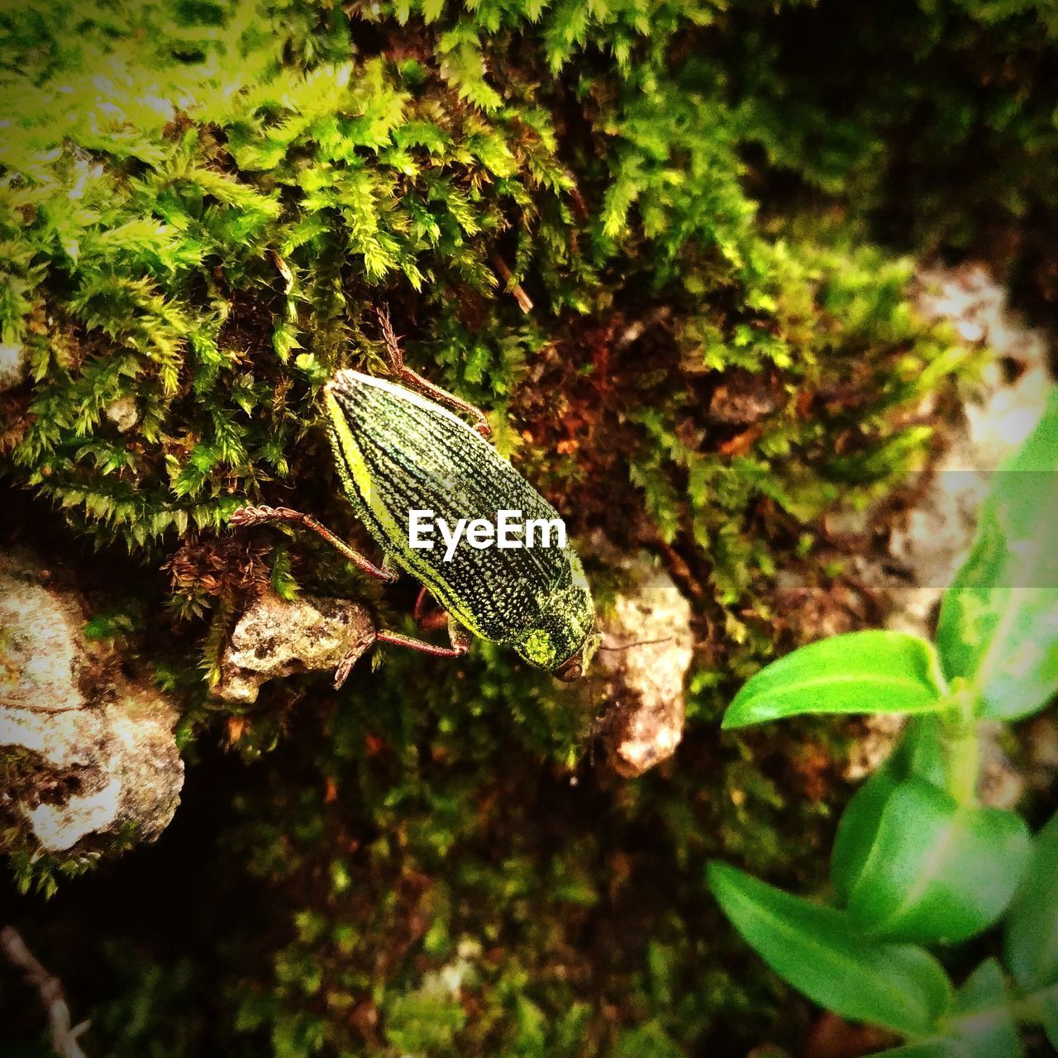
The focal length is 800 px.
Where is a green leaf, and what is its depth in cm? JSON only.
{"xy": [835, 956], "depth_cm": 4.6}
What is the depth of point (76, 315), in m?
0.041
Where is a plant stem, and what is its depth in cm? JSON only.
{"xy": [962, 747], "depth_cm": 4.6}
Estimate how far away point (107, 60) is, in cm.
4.0
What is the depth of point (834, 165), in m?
0.059
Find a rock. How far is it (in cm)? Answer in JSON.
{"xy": [645, 671], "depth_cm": 5.4}
